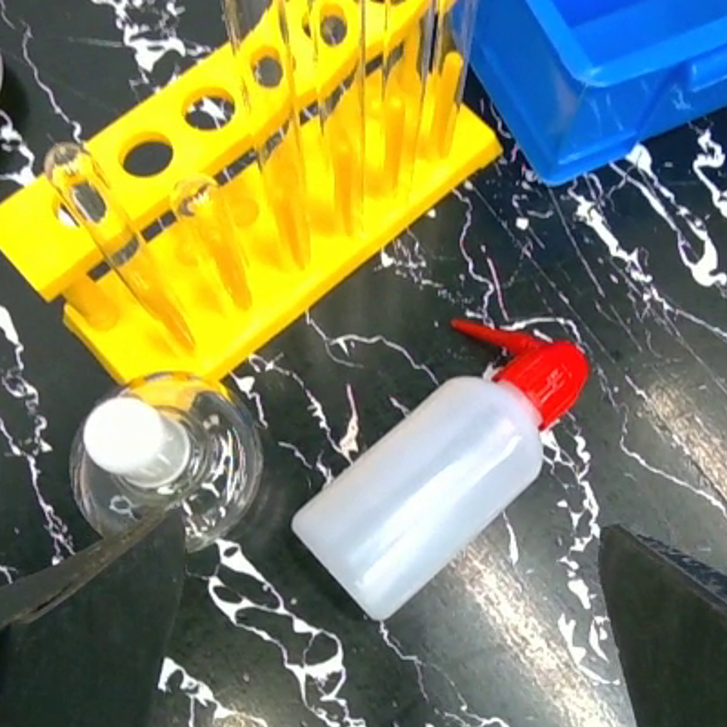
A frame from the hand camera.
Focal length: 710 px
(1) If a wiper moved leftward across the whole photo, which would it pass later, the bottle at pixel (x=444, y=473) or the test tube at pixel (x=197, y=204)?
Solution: the test tube
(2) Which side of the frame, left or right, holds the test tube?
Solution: left
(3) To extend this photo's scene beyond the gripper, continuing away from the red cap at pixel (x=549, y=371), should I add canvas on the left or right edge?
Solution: left
